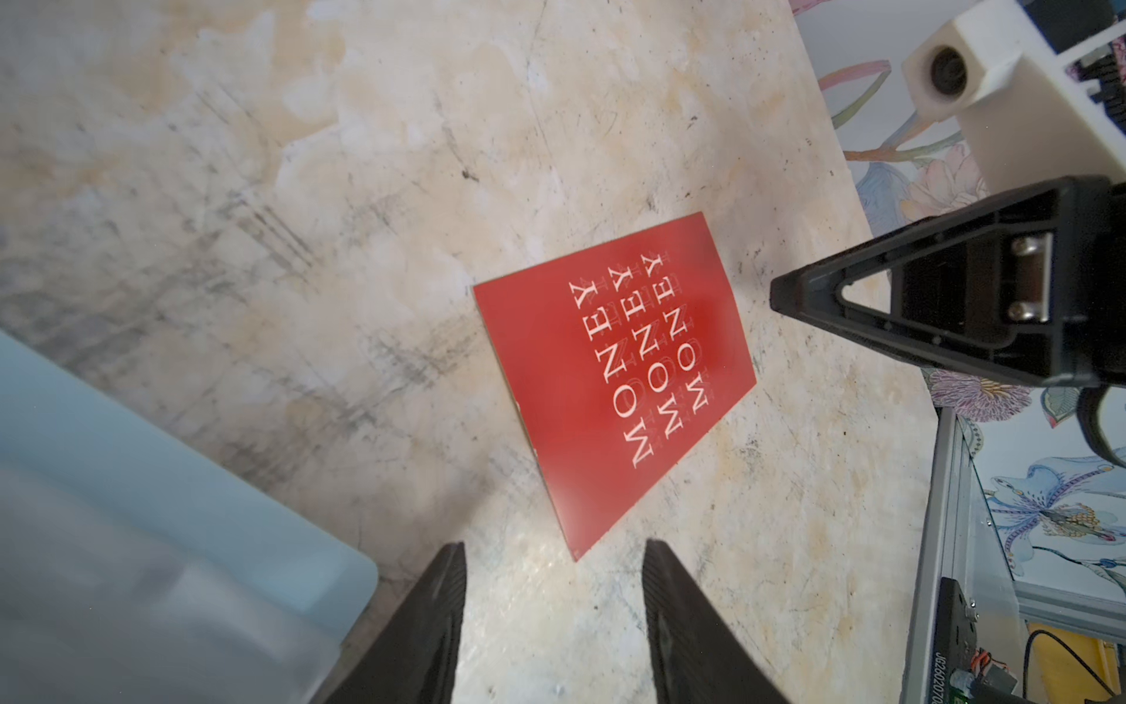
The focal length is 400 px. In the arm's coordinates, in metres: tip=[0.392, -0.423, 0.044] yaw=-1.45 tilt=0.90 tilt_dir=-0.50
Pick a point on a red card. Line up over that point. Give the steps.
Red card: pixel (616, 328)
Spot straight below the gripper: (500, 541)
Offset right in the image ≈ 0.049 m
Offset up in the image ≈ 0.068 m
Image right, in the arm's axes = (cos(yaw), sin(yaw)) = (cos(-1.45), sin(-1.45)) = (0.121, -0.993)
Image up, in the arm's axes = (-sin(yaw), cos(yaw)) = (0.993, 0.121)
Move = offset right × image right + offset up × image up = 0.049 × (0.121, -0.993) + 0.068 × (0.993, 0.121) = (0.073, -0.040) m
Goal = tip + move = (0.392, -0.423) + (0.073, -0.040) = (0.465, -0.463) m
Distance to move = √(0.073² + (-0.040)²) = 0.083 m
Already lined up (within 0.02 m)? 0.083 ≥ 0.02, so no
